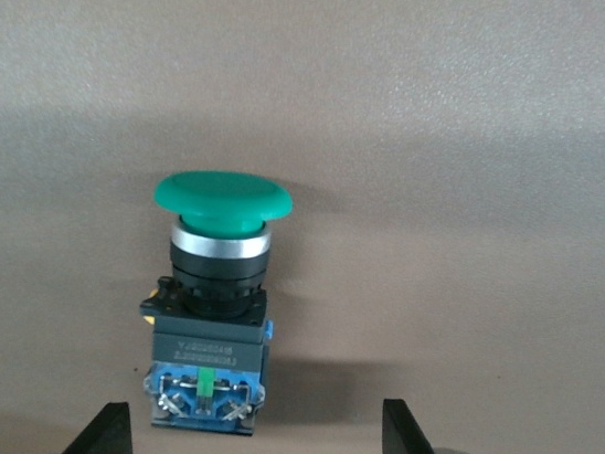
(1) Before I go further, how long is the green-capped button?
Solution: 3.7 cm
